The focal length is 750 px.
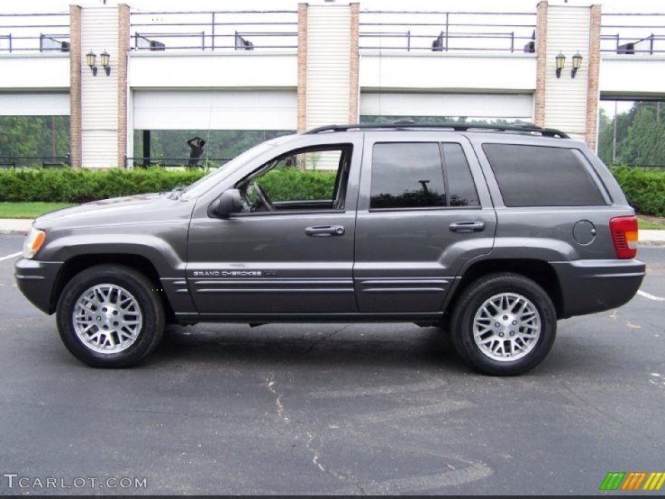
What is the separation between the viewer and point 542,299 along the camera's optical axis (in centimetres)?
585

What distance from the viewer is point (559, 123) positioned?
2572 centimetres

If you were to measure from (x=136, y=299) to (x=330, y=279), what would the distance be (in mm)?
1520

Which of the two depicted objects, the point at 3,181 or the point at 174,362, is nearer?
the point at 174,362

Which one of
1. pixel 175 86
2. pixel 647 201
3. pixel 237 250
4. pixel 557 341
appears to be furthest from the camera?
pixel 175 86

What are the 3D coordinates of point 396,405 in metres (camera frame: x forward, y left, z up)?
(5.21, -0.44, -1.09)

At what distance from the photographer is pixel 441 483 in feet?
13.1

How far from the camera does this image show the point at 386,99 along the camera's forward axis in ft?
86.9

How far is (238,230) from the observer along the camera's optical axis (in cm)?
577

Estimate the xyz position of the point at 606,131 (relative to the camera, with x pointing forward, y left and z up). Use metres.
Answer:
(26.97, -9.88, 4.27)

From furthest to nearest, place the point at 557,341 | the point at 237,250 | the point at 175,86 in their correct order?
the point at 175,86, the point at 557,341, the point at 237,250

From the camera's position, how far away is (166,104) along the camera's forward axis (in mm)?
27025

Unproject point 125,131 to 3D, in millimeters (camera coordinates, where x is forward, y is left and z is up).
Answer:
(26611, 7351, 4180)

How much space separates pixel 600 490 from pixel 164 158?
80.3 ft

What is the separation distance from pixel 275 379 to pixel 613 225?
2.91 m

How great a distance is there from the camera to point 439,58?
25547mm

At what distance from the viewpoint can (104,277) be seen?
19.1 ft

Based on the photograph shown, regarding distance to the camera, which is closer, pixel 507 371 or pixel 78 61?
pixel 507 371

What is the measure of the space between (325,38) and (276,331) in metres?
19.9

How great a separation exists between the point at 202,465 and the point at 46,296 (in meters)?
2.49

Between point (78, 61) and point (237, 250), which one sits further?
point (78, 61)

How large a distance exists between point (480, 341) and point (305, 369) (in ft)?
4.66

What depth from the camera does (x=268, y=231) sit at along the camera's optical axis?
578 cm
